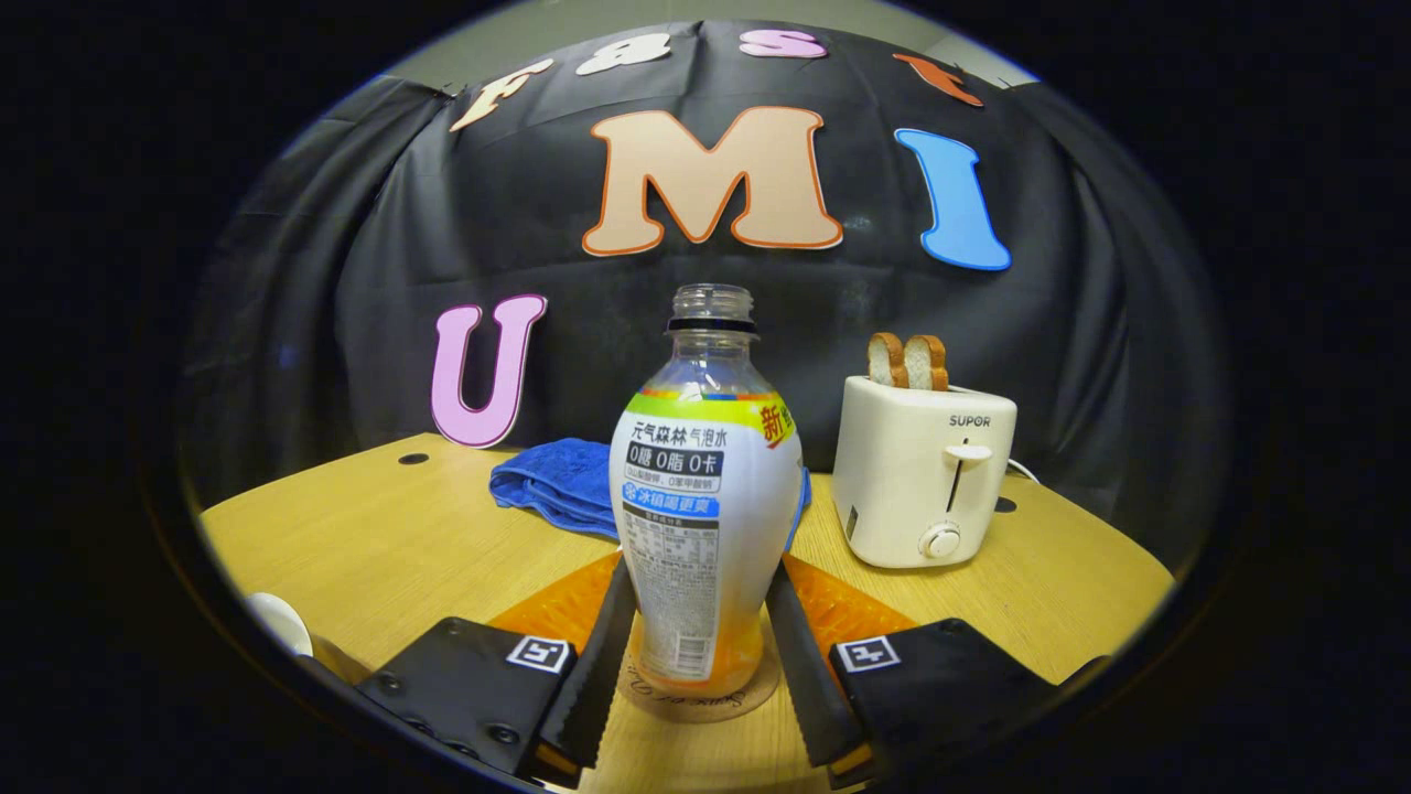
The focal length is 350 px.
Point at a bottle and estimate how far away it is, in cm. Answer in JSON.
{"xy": [708, 455], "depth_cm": 8.7}
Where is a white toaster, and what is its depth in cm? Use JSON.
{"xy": [923, 439], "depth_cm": 21.5}
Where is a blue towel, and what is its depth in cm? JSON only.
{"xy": [551, 481], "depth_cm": 36.9}
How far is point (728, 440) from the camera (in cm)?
8.8
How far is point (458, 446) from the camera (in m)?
0.567
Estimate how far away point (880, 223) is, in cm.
38.8
